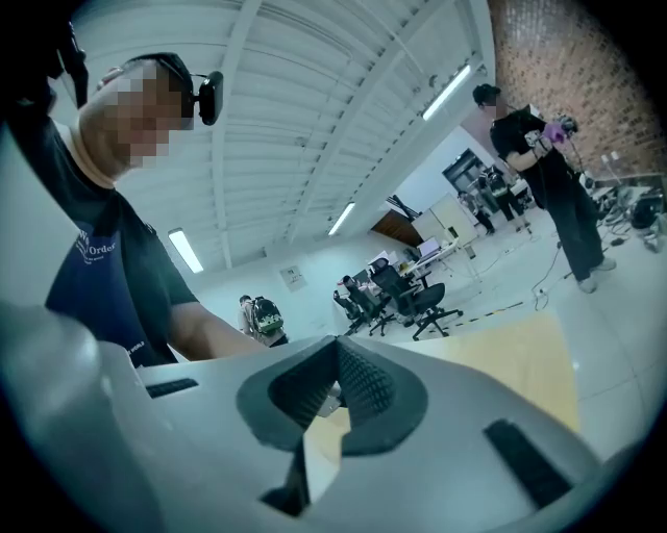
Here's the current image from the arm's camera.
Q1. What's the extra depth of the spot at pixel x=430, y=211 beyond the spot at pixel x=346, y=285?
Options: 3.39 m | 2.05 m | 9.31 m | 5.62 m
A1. 2.05 m

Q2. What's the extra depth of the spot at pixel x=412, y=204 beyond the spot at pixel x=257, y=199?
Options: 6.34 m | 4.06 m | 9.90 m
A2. 4.06 m

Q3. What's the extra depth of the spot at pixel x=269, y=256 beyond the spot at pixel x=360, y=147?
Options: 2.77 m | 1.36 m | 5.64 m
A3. 1.36 m

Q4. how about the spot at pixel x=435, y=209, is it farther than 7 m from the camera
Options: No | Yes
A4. No

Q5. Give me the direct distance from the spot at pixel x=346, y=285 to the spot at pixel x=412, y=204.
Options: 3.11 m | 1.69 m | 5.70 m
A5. 5.70 m

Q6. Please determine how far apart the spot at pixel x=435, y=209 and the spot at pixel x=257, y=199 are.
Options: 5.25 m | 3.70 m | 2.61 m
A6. 5.25 m

